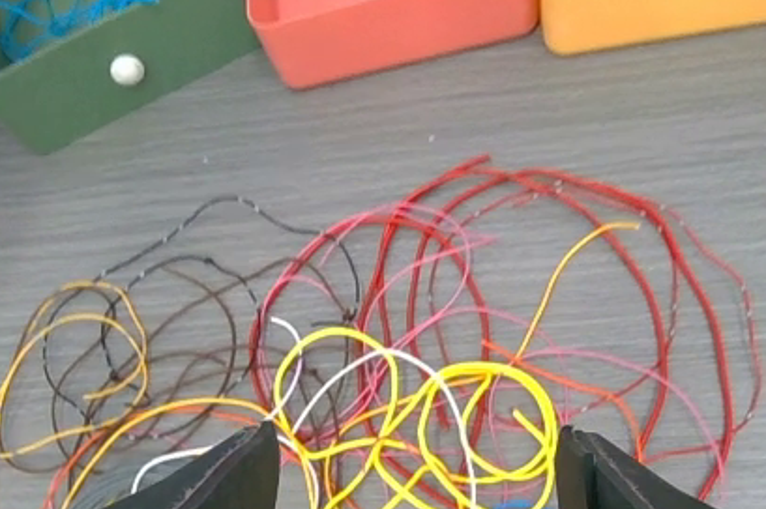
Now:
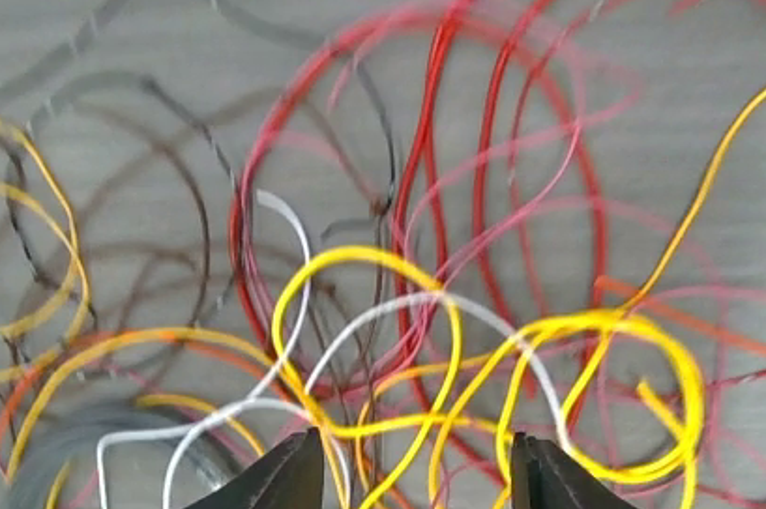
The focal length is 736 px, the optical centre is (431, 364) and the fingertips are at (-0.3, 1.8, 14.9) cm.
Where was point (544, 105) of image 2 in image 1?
[449, 261]
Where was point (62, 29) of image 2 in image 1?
[160, 233]
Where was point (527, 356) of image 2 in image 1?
[442, 388]
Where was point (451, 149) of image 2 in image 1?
[394, 287]
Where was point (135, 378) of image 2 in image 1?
[170, 439]
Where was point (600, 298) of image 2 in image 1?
[490, 356]
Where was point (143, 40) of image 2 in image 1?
[209, 237]
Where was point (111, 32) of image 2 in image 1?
[190, 234]
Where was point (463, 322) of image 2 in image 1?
[400, 383]
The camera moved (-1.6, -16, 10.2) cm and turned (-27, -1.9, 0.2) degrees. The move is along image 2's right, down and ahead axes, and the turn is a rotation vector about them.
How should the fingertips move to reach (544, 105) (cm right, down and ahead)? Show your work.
Match in image 1: (449, 261)
Lens distortion: small
With the camera's turn undone = (449, 261) rotated by (27, 1.9, -0.2) degrees = (479, -151)
Parallax in y = -151 − 105 = -256 px
Pixels from centre = -151 − 364 = -515 px
Depth = (focal length × move down − pixels from centre × move ahead) / parallax = (736 × (-16) − (-515) × 10.2) / (-256) = (-11776 − (-5253)) / (-256) = -6523 / (-256) = 25.5 cm
Right of the camera = (x − centre x) × depth / focal length = (544 − 431) × 25.5 / 736 = 3.9 cm
Down from the camera = (y − centre y) × depth / focal length = (105 − 364) × 25.5 / 736 = -9.0 cm
From the fingertips = (right, down, depth) − fingertips = (3.9, -9.0, 25.5) − (-0.3, 1.8, 14.9) = (4.2, -10.8, 10.6) cm
Between the fingers? no
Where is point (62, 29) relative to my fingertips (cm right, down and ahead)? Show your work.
Match in image 1: (160, 233)
Lens distortion: small
With the camera's turn undone = (160, 233) rotated by (27, 1.9, -0.2) degrees = (128, -186)
Parallax in y = -186 − 29 = -215 px
Pixels from centre = -186 − 364 = -550 px
Depth = (focal length × move down − pixels from centre × move ahead) / parallax = (736 × (-16) − (-550) × 10.2) / (-215) = (-11776 − (-5610)) / (-215) = -6166 / (-215) = 28.7 cm
Right of the camera ≈ -14.5 cm
Down from the camera ≈ -13.3 cm
From the fingertips = (right, down, depth) − fingertips = (-14.5, -13.3, 28.7) − (-0.3, 1.8, 14.9) = (-14.2, -15.1, 13.8) cm
Between the fingers? no
